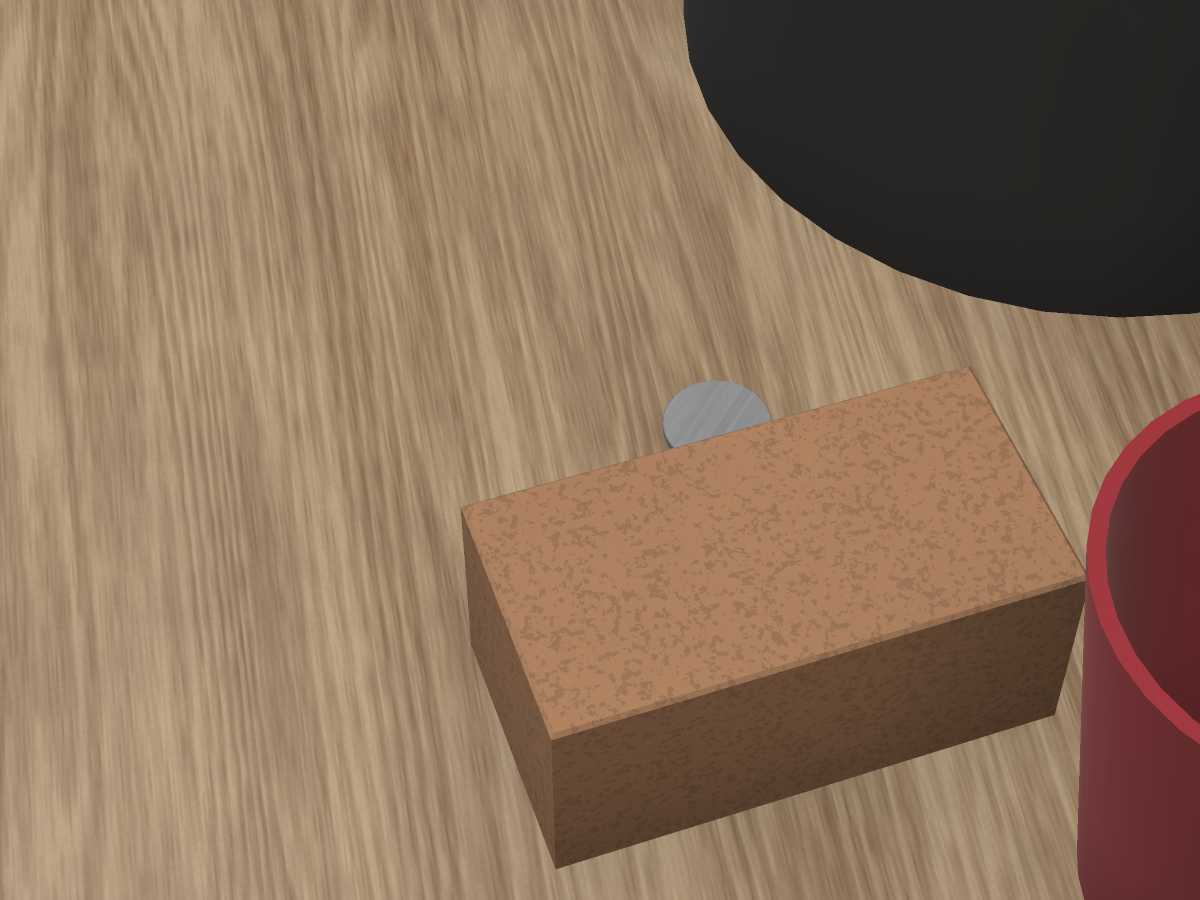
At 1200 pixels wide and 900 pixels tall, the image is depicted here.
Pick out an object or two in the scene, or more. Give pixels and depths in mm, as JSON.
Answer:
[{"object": "box", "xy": [768, 612], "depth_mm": 461}]

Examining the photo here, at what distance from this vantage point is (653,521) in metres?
0.474

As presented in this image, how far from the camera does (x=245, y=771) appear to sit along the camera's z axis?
1.631ft

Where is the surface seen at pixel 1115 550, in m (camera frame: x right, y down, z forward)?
(0.086, 0.017, 0.427)

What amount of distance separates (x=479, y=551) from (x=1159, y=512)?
12.3 cm

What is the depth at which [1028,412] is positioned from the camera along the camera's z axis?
1.809 feet

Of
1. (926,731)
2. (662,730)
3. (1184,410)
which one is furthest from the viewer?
(926,731)

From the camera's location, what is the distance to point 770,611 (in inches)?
18.16

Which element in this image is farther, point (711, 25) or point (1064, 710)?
point (711, 25)

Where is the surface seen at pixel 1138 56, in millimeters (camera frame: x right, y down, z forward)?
(106, -78, 503)

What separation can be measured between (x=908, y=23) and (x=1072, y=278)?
7.6 centimetres

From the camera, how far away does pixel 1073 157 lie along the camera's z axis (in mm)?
528

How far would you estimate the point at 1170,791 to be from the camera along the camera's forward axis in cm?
40.6

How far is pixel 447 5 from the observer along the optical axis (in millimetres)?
630

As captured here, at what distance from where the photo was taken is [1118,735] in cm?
41.3

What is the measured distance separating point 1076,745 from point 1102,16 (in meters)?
0.143

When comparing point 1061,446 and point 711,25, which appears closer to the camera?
point 1061,446
